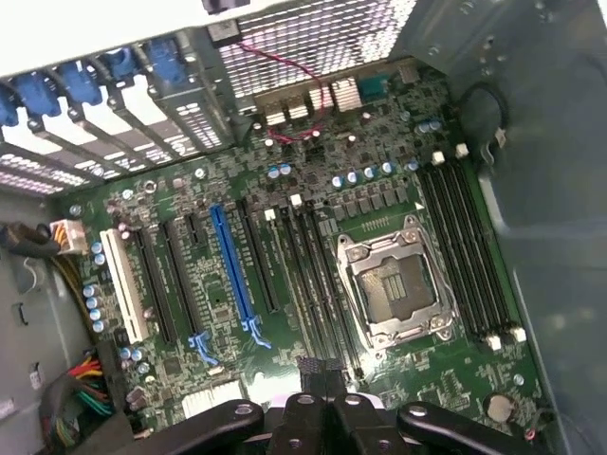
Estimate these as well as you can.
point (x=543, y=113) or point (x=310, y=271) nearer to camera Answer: Looking at point (x=543, y=113) and point (x=310, y=271), the camera sits closer to point (x=543, y=113).
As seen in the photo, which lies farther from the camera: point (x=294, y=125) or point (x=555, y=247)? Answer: Given point (x=294, y=125) and point (x=555, y=247), the farther one from the lens is point (x=294, y=125).
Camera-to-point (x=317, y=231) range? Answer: Measured from the camera, point (x=317, y=231) is 29.3 centimetres away.
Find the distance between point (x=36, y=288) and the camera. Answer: The scene depth at point (x=36, y=288) is 24.9 centimetres.
